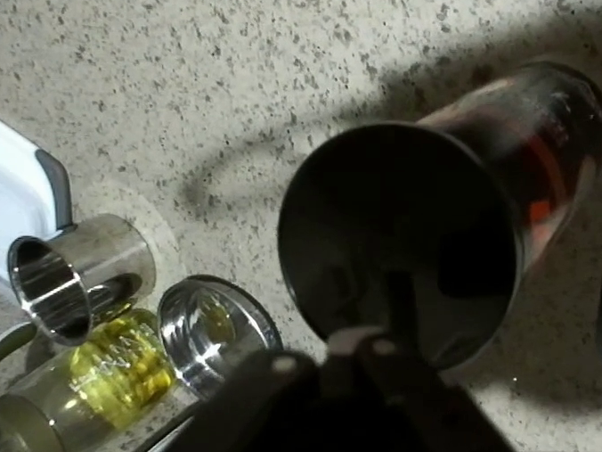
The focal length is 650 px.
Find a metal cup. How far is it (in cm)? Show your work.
Pixel: (81, 273)
Endpoints: (24, 309), (133, 228)
Span in pixels = √((133 − 24)² + (309 − 228)²) = 136 px
Physical span ≈ 11.8 cm
Depth = focal length × physical span / span in pixels = 650 × 11.8 / 136 = 56.4 cm
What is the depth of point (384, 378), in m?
0.113
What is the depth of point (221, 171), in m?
0.527
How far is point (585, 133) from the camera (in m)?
0.281
